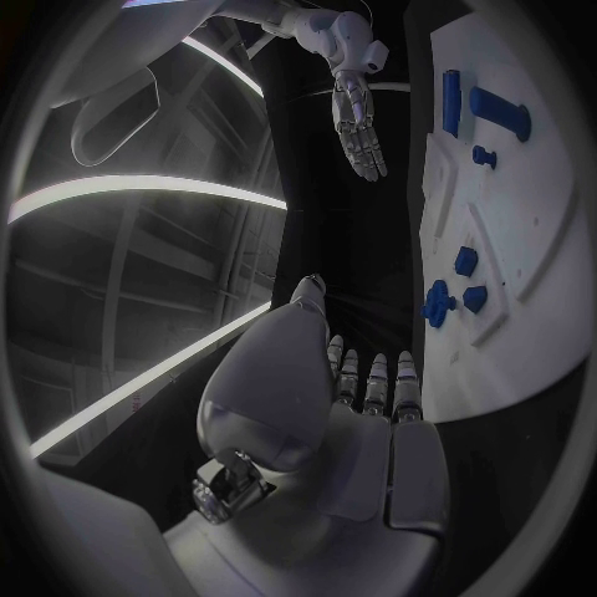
> Looking at this photo, is the spot at (447, 384) farther from the camera than the spot at (445, 286)? Answer yes or no.
no
> what's the real distance the spot at (447, 384) to the spot at (445, 286)
9.2 cm
